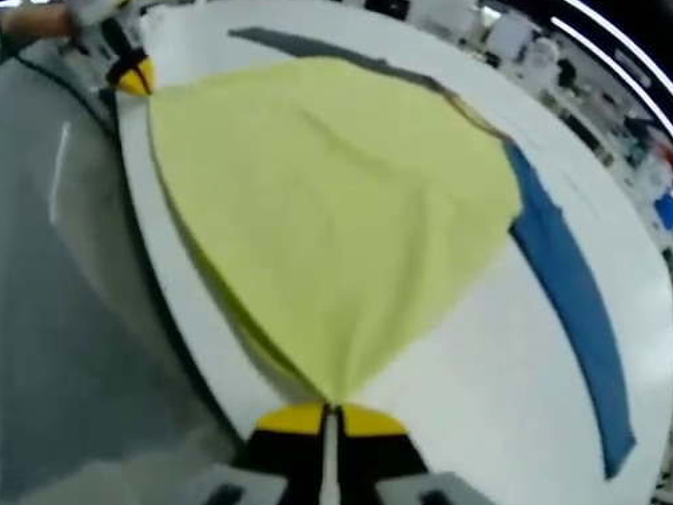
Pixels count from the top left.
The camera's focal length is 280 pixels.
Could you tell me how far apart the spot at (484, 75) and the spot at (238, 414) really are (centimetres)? 97.1 centimetres
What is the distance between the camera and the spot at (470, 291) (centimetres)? 17.6 centimetres
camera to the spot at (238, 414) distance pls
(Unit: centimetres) 10.9 centimetres
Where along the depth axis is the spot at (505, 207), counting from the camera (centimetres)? 23.6 centimetres
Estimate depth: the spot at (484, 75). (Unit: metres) 0.651 metres
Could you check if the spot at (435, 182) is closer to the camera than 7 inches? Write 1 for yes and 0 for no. 0
